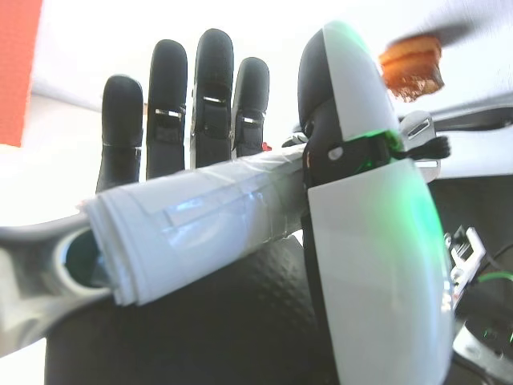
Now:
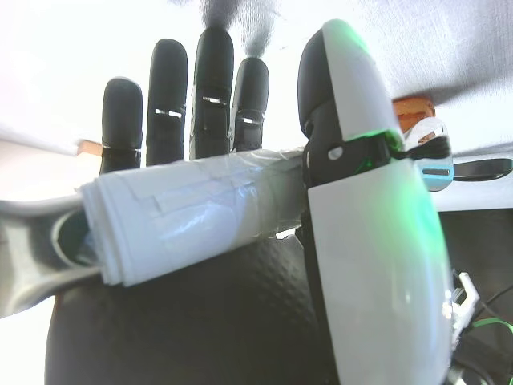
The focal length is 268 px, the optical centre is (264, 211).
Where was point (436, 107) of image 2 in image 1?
[443, 48]
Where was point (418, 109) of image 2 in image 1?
[426, 48]
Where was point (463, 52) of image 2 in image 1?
out of view
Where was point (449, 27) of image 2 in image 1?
out of view
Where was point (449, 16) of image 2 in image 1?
out of view
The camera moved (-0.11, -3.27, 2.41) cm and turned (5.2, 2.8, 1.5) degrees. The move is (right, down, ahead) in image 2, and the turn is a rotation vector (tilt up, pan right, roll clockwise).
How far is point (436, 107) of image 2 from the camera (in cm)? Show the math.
Same point in image 1: (443, 48)
Lens distortion: too large to triangulate
Depth by eye ≈ 18.8 cm
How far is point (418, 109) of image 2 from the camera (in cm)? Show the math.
Same point in image 1: (426, 48)
Lens distortion: too large to triangulate
Depth by eye ≈ 17.8 cm
